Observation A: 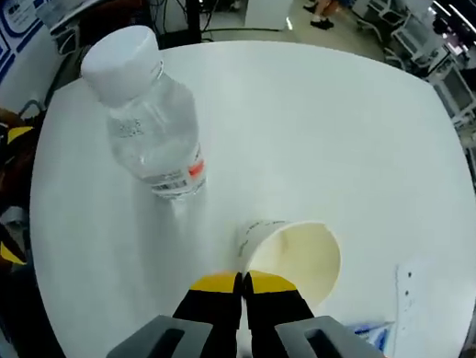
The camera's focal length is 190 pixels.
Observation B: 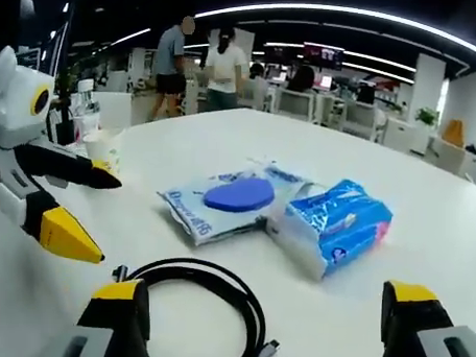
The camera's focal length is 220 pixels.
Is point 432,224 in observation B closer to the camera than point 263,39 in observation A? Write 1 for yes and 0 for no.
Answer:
1
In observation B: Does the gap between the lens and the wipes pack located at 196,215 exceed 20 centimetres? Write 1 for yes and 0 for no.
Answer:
1
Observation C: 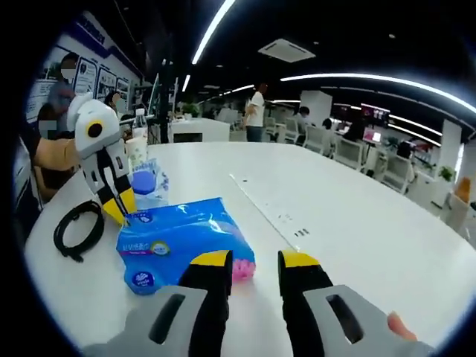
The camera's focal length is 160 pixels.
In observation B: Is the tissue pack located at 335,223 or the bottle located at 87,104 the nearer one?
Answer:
the tissue pack
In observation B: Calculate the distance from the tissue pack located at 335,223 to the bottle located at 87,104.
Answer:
43.0 centimetres
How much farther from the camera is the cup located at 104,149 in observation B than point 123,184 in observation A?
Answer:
8.2 centimetres
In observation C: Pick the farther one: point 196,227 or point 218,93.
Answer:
point 218,93
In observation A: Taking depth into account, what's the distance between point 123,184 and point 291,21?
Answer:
240.3 centimetres
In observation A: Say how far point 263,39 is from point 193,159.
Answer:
184.2 centimetres
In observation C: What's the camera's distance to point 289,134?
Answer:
377.3 centimetres
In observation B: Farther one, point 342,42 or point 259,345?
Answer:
point 342,42
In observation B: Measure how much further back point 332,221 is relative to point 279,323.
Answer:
3.6 centimetres
